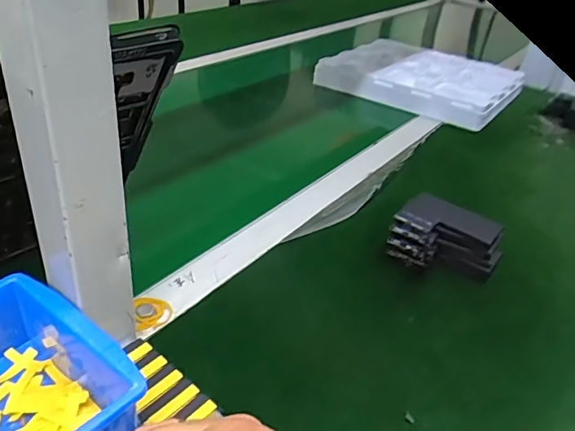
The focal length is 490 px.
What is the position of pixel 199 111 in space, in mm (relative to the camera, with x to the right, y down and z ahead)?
(-198, -235, 1119)

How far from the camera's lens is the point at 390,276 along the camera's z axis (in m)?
0.457

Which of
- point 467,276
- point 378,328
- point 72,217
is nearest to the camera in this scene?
point 72,217

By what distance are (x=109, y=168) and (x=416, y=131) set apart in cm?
55.5

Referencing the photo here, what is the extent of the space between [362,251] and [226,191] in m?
0.717

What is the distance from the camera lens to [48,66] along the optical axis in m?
0.230

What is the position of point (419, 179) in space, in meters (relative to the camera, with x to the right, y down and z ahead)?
(0.160, -0.044, 0.597)

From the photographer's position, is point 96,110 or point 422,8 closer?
point 96,110

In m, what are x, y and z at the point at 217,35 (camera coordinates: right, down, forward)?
(-0.164, -0.419, 1.148)

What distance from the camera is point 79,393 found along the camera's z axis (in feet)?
1.014

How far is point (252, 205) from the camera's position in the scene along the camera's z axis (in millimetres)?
1134

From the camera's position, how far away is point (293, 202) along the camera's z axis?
562 millimetres

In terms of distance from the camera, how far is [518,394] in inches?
14.39

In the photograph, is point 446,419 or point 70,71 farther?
point 446,419

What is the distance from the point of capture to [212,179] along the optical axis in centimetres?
115.7

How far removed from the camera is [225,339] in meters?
0.370

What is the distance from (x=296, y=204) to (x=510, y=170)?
0.952ft

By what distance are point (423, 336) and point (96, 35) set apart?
0.328 meters

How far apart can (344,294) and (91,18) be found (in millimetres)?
290

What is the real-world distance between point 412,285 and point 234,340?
179 millimetres

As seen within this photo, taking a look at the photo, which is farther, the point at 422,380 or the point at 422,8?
the point at 422,8

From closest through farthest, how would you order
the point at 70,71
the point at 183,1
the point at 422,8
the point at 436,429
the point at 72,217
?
the point at 70,71, the point at 72,217, the point at 436,429, the point at 422,8, the point at 183,1

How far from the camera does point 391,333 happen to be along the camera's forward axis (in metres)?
0.410
